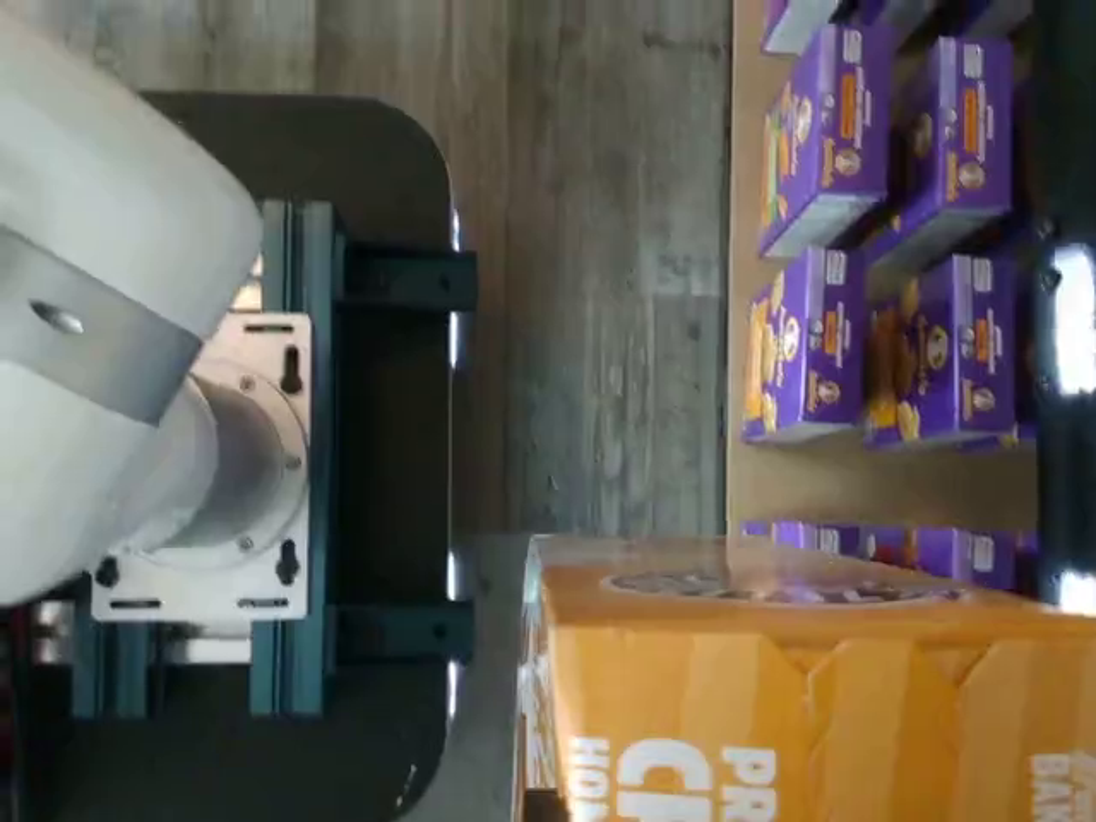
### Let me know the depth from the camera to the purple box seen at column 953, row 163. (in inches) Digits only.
32

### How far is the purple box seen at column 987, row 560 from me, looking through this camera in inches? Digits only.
31

